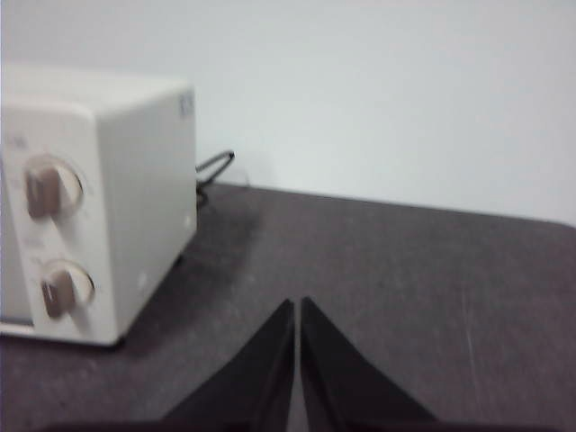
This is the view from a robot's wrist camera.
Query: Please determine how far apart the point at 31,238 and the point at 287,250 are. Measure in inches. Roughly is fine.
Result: I get 12 in.
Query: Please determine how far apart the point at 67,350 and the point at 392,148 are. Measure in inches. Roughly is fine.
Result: I get 22 in.
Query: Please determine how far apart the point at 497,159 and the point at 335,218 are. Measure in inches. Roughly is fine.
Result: I get 12 in.
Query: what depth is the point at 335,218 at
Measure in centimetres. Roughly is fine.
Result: It's about 65 cm away.
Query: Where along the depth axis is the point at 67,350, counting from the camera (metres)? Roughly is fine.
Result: That's 0.34 m.
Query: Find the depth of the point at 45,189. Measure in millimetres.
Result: Maybe 245 mm.
